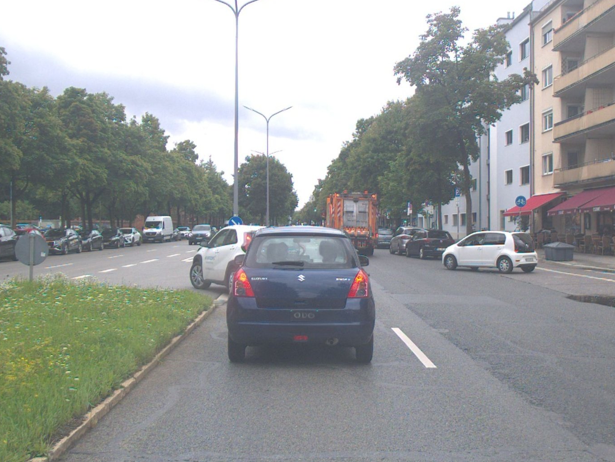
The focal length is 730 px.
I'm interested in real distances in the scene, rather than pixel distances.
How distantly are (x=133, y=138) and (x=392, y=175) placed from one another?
22.4 metres

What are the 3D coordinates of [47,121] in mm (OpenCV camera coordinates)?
(-15324, -6162, 43218)

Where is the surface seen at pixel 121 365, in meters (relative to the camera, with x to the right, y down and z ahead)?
(-1.76, 1.21, 6.95)

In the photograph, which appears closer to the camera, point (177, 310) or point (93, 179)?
point (177, 310)

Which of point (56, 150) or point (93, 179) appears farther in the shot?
point (93, 179)

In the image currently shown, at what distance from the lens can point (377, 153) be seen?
2416 inches

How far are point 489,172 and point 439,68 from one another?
28872 millimetres

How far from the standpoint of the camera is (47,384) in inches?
222

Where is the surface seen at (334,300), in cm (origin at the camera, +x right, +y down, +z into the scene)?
(30, 72, 790)

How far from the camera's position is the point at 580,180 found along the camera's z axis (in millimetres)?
45049

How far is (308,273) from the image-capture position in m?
7.91

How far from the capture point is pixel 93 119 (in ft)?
173

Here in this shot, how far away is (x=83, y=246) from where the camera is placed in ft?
151

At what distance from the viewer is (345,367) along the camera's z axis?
7.93 m

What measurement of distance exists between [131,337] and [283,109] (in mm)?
51610

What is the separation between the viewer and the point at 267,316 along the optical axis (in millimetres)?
7831

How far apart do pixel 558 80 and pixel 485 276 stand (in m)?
24.7

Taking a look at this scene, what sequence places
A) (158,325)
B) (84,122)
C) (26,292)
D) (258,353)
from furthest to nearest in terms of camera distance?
(84,122)
(26,292)
(158,325)
(258,353)

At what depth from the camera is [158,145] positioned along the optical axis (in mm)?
79905

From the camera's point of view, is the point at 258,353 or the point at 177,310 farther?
the point at 177,310

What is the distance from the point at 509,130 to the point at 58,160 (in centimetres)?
3280

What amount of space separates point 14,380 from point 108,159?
50.6m

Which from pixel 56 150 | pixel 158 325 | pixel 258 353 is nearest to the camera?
pixel 258 353
